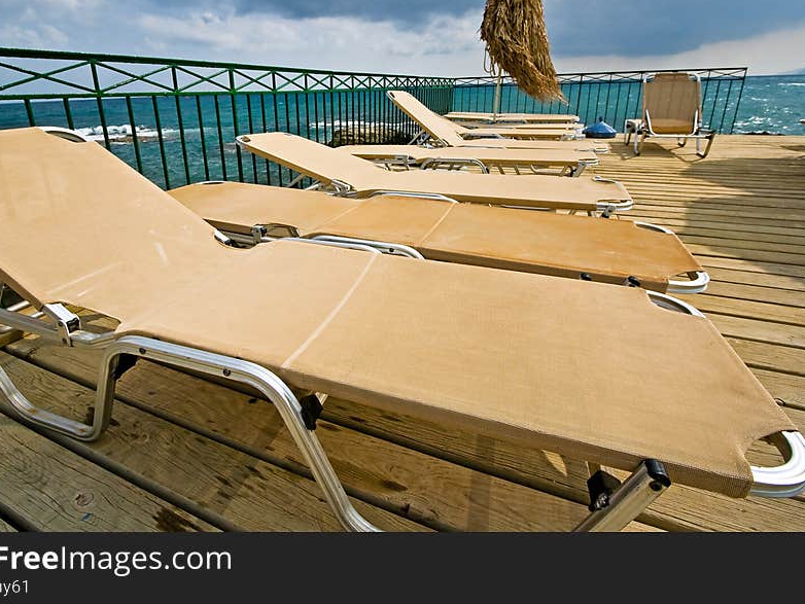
range to the beige sun lounger at (453, 235) ... 5 feet
